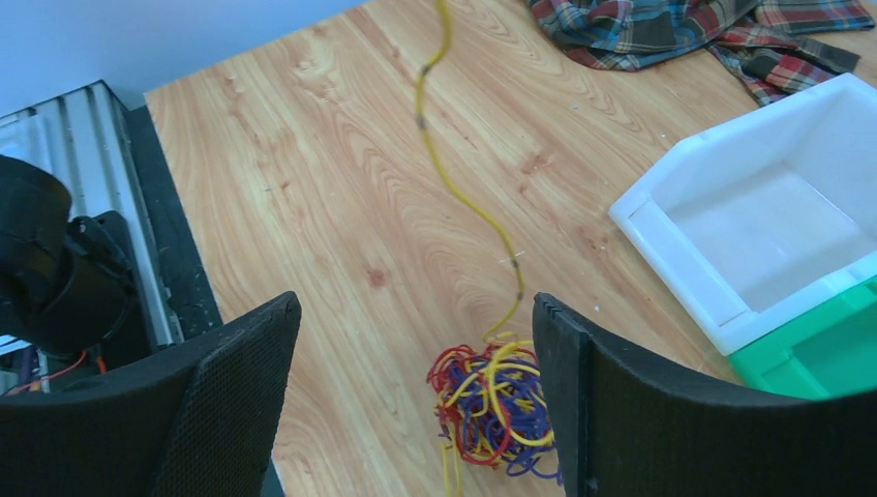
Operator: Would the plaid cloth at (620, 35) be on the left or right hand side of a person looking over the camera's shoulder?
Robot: right
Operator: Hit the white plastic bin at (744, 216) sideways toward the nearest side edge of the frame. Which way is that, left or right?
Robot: right
